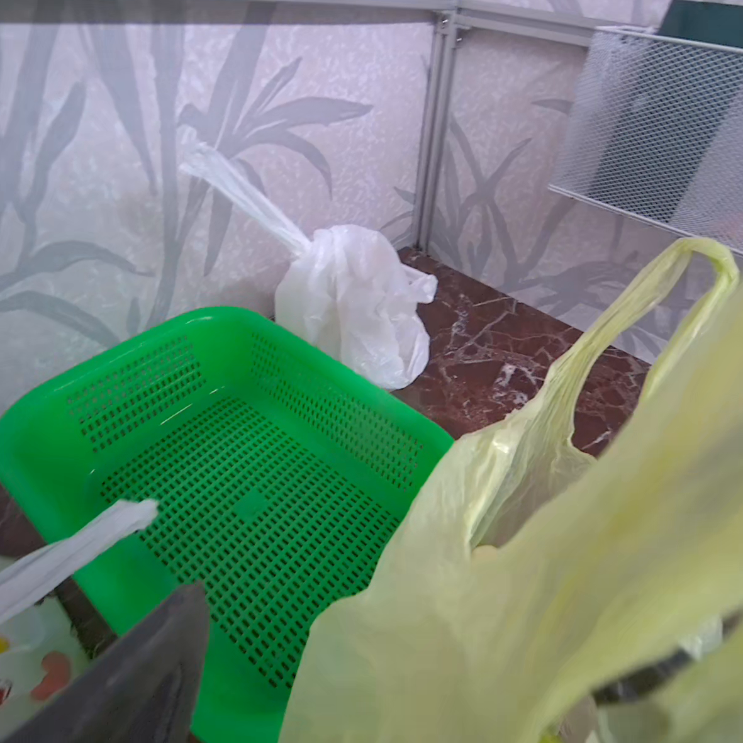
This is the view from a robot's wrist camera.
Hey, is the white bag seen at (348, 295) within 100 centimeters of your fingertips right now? Yes.
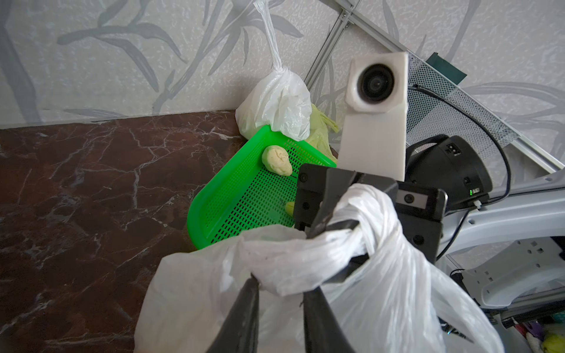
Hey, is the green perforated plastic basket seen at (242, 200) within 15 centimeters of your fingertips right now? No.
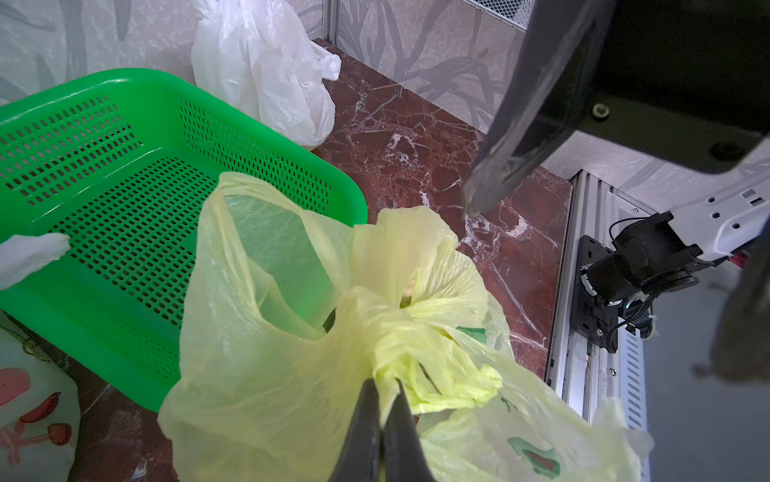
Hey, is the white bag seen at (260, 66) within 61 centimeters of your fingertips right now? Yes.
